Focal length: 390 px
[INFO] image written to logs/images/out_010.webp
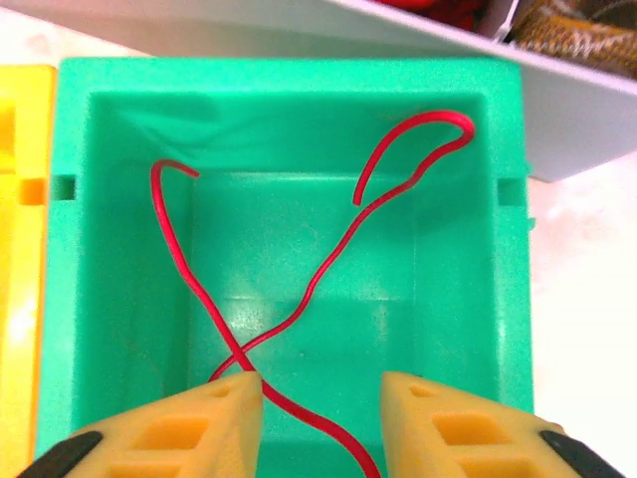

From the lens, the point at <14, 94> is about 10.2 cm away.
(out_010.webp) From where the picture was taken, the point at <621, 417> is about 16.5 cm away.
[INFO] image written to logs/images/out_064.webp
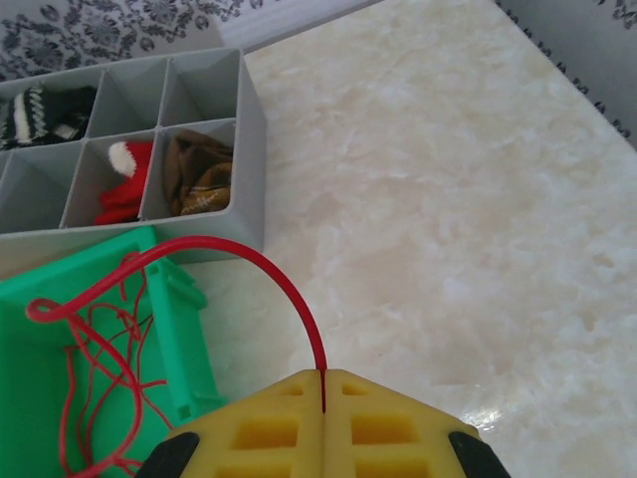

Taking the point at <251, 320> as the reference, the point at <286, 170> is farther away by 5.2 cm.
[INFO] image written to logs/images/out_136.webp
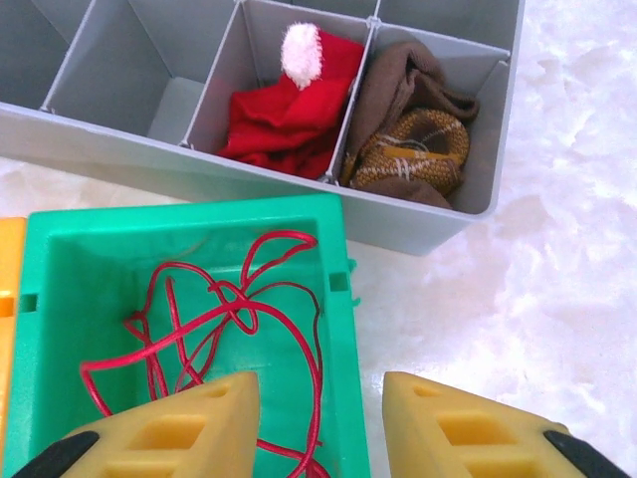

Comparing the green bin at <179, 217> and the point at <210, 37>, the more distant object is the point at <210, 37>.
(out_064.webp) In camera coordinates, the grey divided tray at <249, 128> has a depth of 31.0 cm.
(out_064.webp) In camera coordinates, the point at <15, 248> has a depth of 28.7 cm.
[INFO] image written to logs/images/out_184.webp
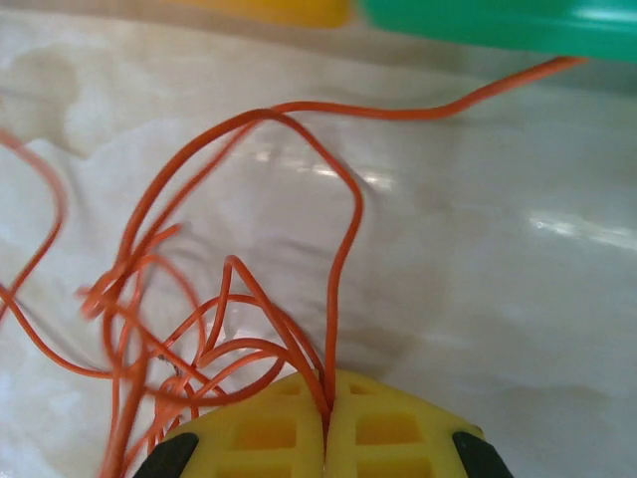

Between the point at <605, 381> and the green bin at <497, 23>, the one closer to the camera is the green bin at <497, 23>.
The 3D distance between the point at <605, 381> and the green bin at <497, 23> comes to 7.1 cm.
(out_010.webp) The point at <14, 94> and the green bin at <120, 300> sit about 6.1 cm from each other.
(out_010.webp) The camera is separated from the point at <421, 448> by 6.3 cm.
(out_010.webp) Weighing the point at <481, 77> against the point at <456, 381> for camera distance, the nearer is the point at <481, 77>.
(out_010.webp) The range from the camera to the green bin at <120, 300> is 11.4 cm.
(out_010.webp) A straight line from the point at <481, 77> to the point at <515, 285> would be 5.3 cm long.
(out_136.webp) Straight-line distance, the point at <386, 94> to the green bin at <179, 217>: 10.1 cm.
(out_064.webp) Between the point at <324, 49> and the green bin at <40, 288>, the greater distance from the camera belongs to the point at <324, 49>.
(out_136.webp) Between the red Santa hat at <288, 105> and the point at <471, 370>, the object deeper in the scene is the point at <471, 370>.
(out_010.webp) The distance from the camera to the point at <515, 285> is 9.5 cm.
